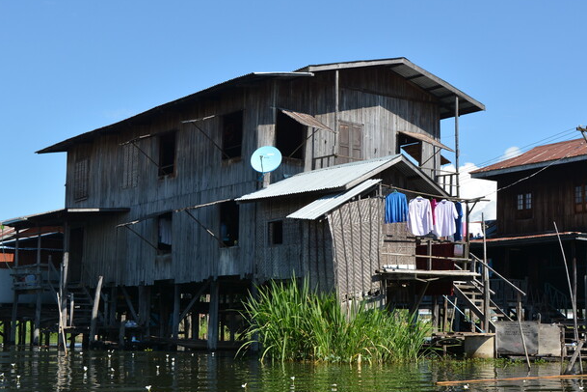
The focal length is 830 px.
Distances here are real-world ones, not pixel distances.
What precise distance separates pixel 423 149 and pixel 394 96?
222cm

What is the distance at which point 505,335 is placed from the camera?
75.3 ft

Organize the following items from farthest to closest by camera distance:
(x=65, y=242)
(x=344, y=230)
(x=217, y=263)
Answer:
(x=65, y=242) > (x=217, y=263) > (x=344, y=230)

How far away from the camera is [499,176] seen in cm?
3449

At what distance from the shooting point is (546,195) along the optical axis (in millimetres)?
32871

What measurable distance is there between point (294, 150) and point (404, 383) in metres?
12.5

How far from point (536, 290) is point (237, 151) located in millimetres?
12330

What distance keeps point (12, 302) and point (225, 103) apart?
14.3 metres

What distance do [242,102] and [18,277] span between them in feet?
43.8

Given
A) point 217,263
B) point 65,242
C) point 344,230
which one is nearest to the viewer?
point 344,230

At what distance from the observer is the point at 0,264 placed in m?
34.6

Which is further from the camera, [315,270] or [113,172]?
[113,172]

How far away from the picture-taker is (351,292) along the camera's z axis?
68.6 feet

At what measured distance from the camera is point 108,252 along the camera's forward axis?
99.5 feet

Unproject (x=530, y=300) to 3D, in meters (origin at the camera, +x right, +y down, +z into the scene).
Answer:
(8.47, 3.74, 29.90)

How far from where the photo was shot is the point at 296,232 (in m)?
22.5

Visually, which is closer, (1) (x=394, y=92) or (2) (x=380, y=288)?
(2) (x=380, y=288)

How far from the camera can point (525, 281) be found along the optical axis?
29.7 metres

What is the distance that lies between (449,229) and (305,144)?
211 inches

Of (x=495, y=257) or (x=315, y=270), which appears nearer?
(x=315, y=270)

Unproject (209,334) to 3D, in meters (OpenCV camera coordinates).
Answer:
(-2.56, 4.23, 25.33)

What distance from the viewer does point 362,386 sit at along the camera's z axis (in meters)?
14.0

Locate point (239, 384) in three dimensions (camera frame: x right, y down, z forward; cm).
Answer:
(-94, 329, 1444)
